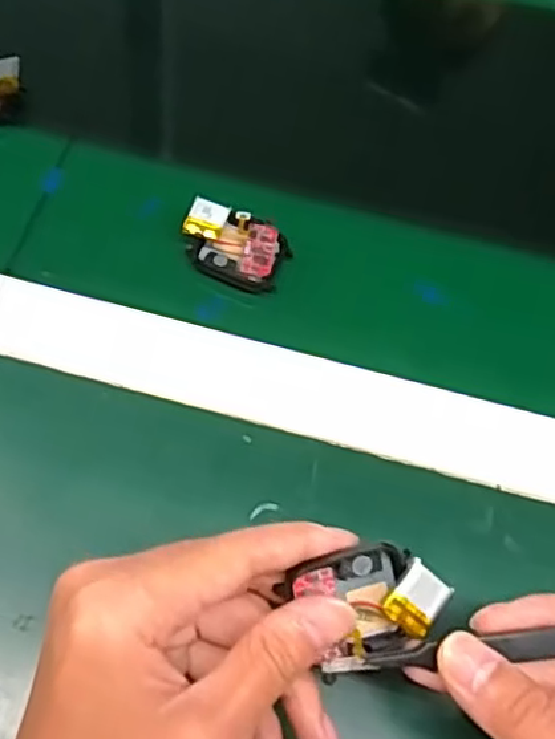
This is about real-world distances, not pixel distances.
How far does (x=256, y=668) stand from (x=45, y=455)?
0.461 feet

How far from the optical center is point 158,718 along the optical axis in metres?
0.233

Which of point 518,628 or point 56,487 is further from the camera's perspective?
point 56,487

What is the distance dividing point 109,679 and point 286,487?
0.439ft

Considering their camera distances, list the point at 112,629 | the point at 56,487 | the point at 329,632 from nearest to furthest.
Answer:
1. the point at 112,629
2. the point at 329,632
3. the point at 56,487

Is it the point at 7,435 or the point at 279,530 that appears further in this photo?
the point at 7,435

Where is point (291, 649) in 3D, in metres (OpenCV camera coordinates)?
(0.004, 0.089, 0.258)

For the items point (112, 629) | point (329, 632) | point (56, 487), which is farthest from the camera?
point (56, 487)

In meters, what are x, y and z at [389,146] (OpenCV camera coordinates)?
(0.171, -0.343, 1.210)

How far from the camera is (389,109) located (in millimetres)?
1161

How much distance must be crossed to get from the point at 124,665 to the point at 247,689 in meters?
0.040

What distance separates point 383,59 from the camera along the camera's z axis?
1.122 m

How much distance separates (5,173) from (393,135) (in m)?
0.859

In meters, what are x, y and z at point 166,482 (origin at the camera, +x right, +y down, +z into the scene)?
(-0.048, 0.048, 0.343)

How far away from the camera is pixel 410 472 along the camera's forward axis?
1.181ft

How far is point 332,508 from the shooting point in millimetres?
347

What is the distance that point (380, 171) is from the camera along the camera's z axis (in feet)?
4.060

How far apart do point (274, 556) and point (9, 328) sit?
0.594 feet

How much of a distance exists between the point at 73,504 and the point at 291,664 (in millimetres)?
122

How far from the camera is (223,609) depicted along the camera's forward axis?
0.278 meters

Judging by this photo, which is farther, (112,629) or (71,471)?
(71,471)

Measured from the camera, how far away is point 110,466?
343 millimetres

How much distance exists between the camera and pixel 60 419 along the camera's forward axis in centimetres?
35.1
